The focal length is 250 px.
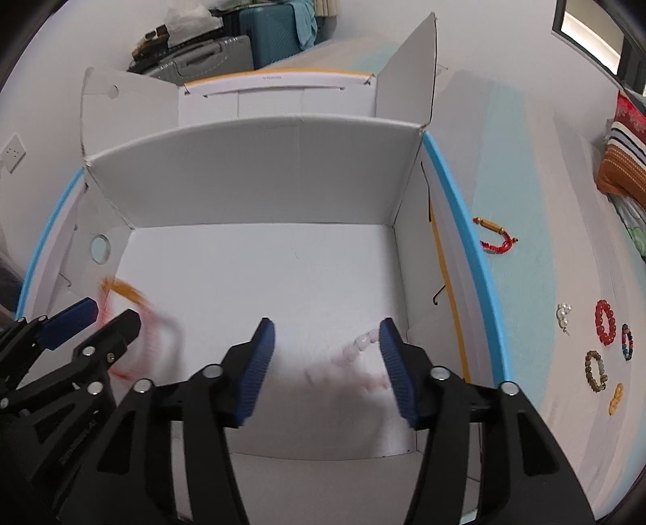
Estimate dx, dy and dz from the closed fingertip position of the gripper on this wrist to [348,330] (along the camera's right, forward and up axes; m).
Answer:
(0.014, 0.073, -0.019)

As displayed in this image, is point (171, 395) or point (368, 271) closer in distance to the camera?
point (171, 395)

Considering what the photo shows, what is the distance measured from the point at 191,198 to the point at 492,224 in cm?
35.0

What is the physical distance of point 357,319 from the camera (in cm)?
20.7

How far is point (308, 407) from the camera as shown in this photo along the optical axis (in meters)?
0.168

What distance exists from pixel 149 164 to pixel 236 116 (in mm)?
224

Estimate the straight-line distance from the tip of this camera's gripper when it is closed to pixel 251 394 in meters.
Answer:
0.062

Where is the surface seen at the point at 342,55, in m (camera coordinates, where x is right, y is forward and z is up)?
(0.045, 0.654, 0.737)

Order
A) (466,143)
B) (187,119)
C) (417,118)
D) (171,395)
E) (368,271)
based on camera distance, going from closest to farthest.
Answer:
1. (171,395)
2. (417,118)
3. (368,271)
4. (187,119)
5. (466,143)

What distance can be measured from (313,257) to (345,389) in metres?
0.124

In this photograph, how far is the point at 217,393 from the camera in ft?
0.215

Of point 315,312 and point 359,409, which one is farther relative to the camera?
point 315,312

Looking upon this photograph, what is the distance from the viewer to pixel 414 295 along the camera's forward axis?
192 mm

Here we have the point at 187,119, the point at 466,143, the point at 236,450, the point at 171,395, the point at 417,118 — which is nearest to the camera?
the point at 171,395

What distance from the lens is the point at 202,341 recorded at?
190 millimetres

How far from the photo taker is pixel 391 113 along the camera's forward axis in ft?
0.840

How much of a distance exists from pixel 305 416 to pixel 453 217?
6.77 inches

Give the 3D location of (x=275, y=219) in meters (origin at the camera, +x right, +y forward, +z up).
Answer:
(-0.056, 0.251, 0.045)

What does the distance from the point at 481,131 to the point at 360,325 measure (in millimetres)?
538

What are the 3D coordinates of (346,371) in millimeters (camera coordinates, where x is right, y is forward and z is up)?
(13, 184, -86)

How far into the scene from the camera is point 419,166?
173mm

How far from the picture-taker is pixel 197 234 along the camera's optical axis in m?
0.247

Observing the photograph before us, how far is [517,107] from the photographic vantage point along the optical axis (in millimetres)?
579

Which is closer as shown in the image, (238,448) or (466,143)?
(238,448)

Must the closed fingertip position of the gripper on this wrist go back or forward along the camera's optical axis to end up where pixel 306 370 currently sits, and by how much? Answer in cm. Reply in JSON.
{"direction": "forward", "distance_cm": 5.4}

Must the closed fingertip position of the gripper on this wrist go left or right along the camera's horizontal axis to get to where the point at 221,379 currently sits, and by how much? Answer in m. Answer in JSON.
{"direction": "left", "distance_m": 0.036}

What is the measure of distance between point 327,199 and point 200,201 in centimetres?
12.9
